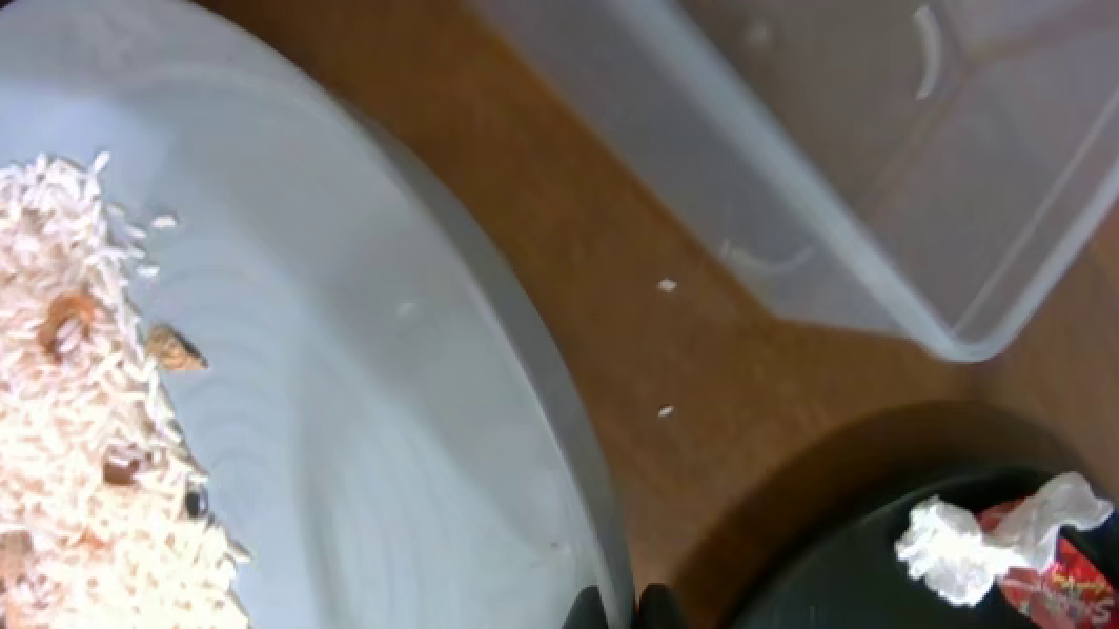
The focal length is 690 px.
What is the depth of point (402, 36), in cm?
22.4
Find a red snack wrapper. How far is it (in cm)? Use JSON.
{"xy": [1067, 598], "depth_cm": 34.9}
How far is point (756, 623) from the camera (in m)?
0.294
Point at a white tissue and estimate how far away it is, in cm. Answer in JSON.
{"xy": [955, 556], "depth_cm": 31.1}
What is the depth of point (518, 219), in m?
0.244
